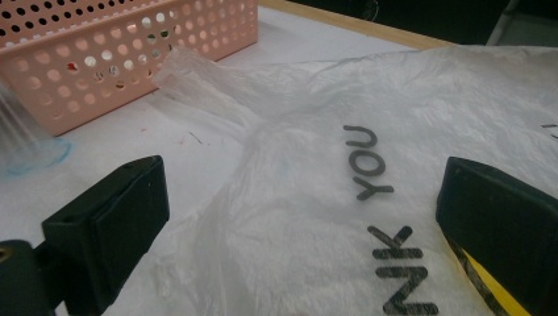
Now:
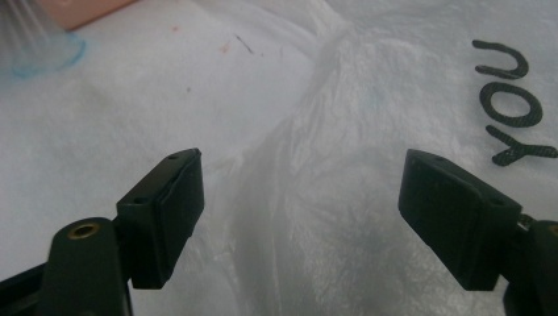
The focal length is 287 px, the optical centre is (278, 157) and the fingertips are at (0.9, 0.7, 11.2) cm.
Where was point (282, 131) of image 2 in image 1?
[223, 193]
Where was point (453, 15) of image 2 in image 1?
[331, 110]
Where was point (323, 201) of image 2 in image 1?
[250, 233]
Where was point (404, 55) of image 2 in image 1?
[301, 138]
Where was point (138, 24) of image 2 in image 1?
[114, 128]
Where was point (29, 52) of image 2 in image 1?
[21, 154]
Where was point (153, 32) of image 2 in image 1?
[126, 133]
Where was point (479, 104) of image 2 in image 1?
[348, 164]
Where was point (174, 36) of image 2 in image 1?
[142, 135]
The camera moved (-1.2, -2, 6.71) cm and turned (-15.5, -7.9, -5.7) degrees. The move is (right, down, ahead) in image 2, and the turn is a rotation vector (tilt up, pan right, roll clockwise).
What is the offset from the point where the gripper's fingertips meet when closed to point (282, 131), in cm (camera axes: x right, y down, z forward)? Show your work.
Same point in image 1: (223, 193)
Lens distortion: small
Without the rotation = (223, 193) rotated by (15.5, 7.9, 5.7) degrees = (264, 111)
Parallax in y = 111 - 131 = -20 px
Pixels from centre = 111 - 157 = -46 px
Depth = (focal length · move down - pixels from centre · move ahead) / parallax = (287 · (-2) - (-46) · 6.71) / (-20) = (-574 - (-308.66)) / (-20) = -265.34 / (-20) = 13.3 cm
Right of the camera = (x - centre x) · depth / focal length = (282 - 278) · 13.3 / 287 = 0.2 cm
Down from the camera = (y - centre y) · depth / focal length = (131 - 157) · 13.3 / 287 = -1.2 cm
From the fingertips = (right, down, depth) - fingertips = (0.2, -1.2, 13.3) - (0.9, 0.7, 11.2) = (-0.7, -1.9, 2.1) cm
Is that point where the fingertips would close? no
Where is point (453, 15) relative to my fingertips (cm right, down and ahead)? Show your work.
Same point in image 1: (331, 110)
Lens distortion: small
Without the rotation = (331, 110) rotated by (15.5, 7.9, 5.7) degrees = (389, 29)
Parallax in x = 389 - 453 = -64 px
Pixels from centre = 389 - 278 = 111 px
Depth = (focal length · move right - pixels from centre · move ahead) / parallax = (287 · (-1.2) - 111 · 6.71) / (-64) = (-344.4 - 744.81) / (-64) = -1089.21 / (-64) = 17.0 cm
Right of the camera ≈ 10.5 cm
Down from the camera ≈ -8.6 cm
From the fingertips = (right, down, depth) - fingertips = (10.5, -8.6, 17.0) - (0.9, 0.7, 11.2) = (9.6, -9.3, 5.8) cm
Is that point where the fingertips would close? no
